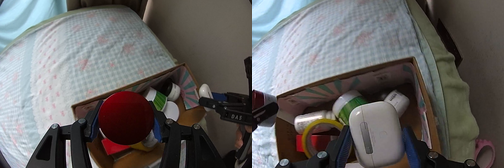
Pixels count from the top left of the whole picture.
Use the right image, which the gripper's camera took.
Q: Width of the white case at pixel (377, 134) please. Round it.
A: 4 centimeters
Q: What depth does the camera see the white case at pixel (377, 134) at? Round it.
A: 10 centimeters
